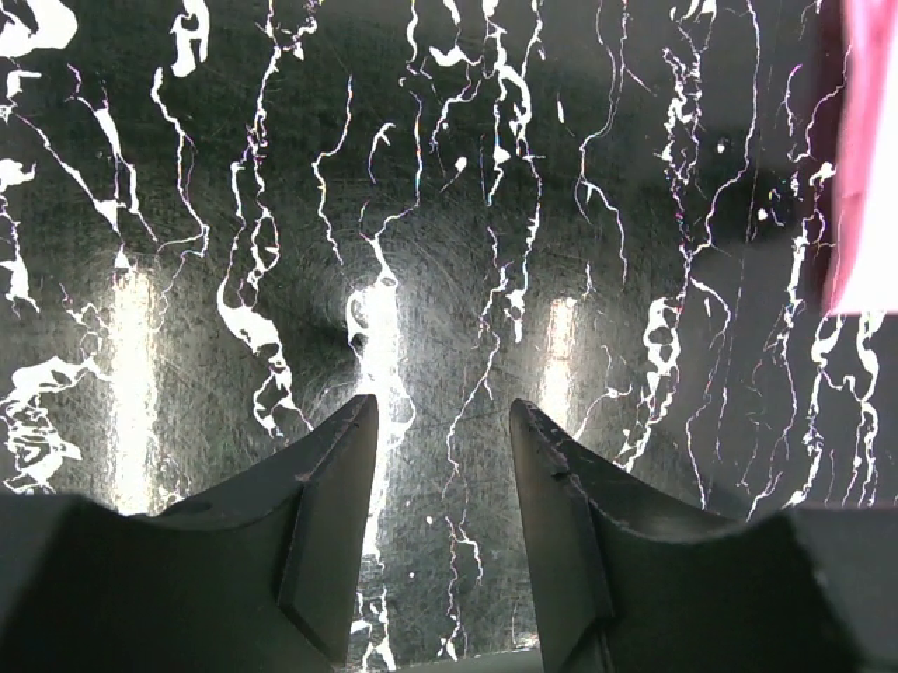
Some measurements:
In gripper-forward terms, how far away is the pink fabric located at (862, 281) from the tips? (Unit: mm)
167 mm ahead.
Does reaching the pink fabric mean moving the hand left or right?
Right, no doubt.
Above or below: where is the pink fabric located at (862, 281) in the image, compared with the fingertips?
The pink fabric located at (862, 281) appears above the fingertips in the image.
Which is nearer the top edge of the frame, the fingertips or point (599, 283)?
Point (599, 283) is closer to the top edge than the fingertips.
